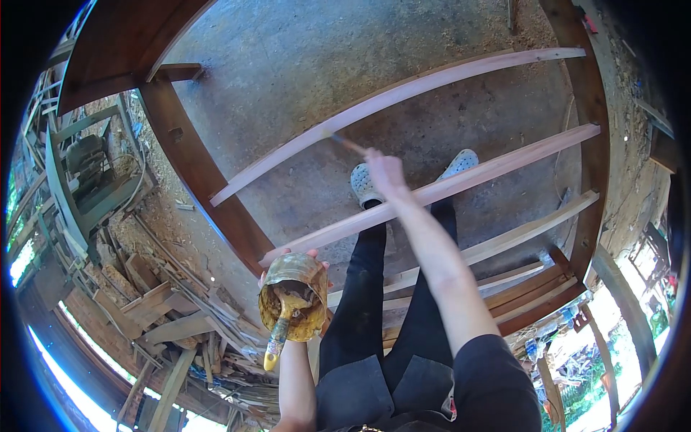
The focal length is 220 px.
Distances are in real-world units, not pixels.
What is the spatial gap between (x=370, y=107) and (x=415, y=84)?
13.8cm

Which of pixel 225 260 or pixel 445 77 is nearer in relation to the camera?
pixel 445 77

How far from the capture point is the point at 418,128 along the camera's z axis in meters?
0.862

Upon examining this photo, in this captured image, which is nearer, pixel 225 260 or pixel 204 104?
pixel 204 104

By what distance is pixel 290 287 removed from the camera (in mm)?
366

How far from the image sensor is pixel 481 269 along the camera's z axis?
125.6 centimetres

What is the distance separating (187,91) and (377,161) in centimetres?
114.0

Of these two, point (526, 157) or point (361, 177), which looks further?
point (361, 177)

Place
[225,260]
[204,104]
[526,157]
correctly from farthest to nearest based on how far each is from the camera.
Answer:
[225,260]
[204,104]
[526,157]

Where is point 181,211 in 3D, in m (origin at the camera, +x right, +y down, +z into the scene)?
(-1.155, -0.085, 1.231)

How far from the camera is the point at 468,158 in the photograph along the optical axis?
80.2 cm

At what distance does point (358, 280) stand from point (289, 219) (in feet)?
2.181

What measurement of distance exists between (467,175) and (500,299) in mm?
974

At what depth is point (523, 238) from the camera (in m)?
0.684

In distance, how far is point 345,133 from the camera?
938 mm

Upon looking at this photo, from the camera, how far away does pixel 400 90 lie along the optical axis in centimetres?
48.3

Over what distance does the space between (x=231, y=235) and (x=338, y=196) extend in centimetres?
54.2

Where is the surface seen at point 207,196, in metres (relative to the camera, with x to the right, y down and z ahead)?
(-0.535, -0.103, 0.730)

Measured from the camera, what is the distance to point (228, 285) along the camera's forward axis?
1584mm

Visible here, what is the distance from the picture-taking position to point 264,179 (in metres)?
1.080

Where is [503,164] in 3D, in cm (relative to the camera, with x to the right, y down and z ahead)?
(50.1, -18.7, 55.6)

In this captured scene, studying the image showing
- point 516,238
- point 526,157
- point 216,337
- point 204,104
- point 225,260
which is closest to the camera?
point 526,157

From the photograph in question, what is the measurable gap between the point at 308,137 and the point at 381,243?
0.482 m
